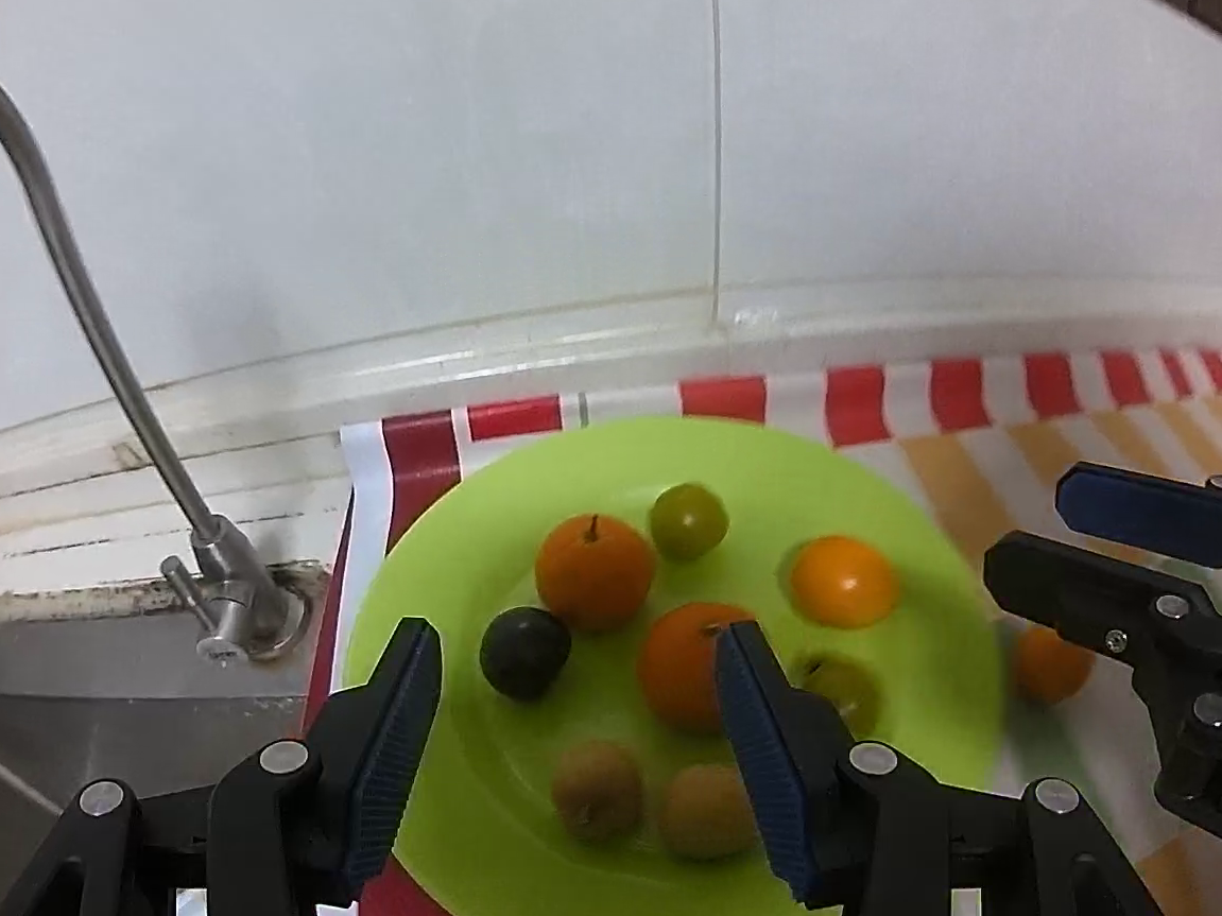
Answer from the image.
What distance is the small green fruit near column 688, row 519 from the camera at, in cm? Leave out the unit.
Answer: 23.0
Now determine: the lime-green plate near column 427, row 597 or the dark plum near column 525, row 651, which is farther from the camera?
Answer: lime-green plate
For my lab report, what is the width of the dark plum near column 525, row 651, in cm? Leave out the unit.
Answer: 2.7
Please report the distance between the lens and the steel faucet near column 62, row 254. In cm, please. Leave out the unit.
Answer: 13.3
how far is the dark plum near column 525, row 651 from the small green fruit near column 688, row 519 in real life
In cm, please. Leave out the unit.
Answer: 7.7
